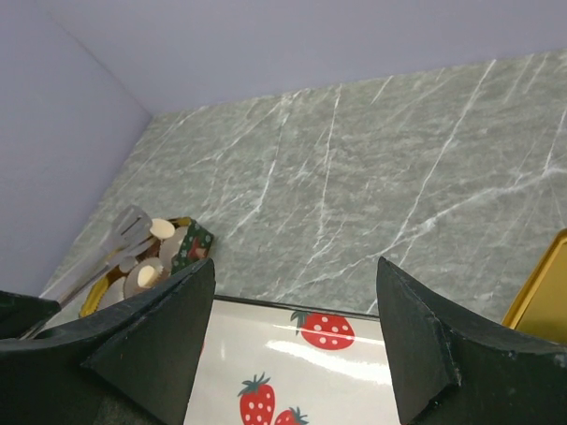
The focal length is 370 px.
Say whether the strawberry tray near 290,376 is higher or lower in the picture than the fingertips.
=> The strawberry tray near 290,376 is lower in the picture.
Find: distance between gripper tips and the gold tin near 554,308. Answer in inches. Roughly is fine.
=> 11 inches from the fingertips.
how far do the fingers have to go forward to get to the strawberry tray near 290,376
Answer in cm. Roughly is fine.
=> 5 centimeters forward.
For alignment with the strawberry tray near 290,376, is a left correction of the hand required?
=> Yes.
